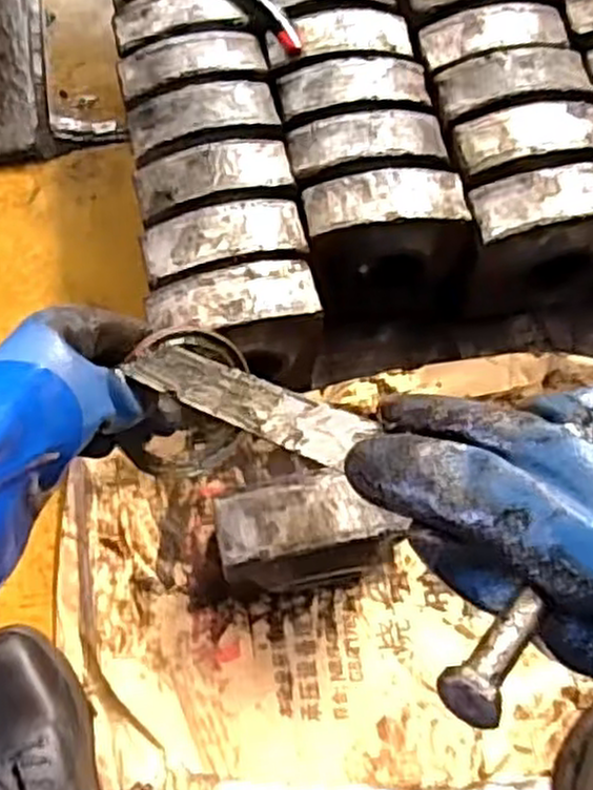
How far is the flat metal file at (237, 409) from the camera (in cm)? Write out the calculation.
Edges: (136, 348), (354, 446)
True span ≈ 11.7 cm
Span in the image = √((354 − 136)² + (446 − 348)²) = 239 px
Focal length ≈ 790 px
Distance from the camera = focal length × true span ÷ span in the image = 790 × 11.7 ÷ 239 = 38.7 cm
